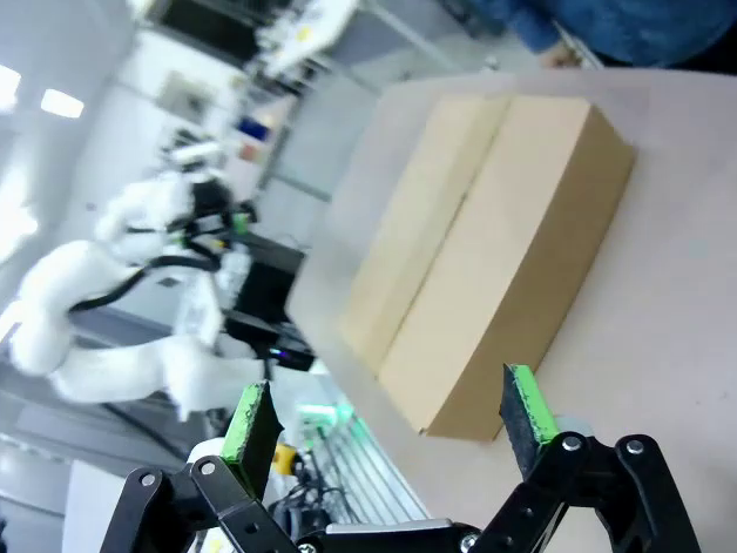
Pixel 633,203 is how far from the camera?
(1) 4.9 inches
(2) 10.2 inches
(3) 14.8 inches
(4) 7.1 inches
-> 3
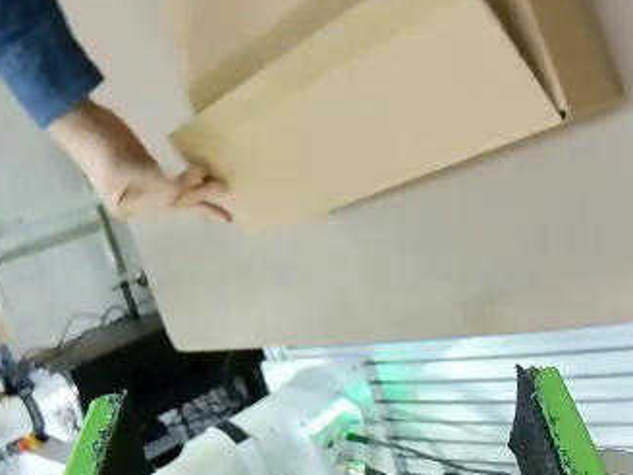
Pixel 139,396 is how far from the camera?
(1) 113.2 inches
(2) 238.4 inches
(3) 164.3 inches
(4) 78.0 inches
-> 4
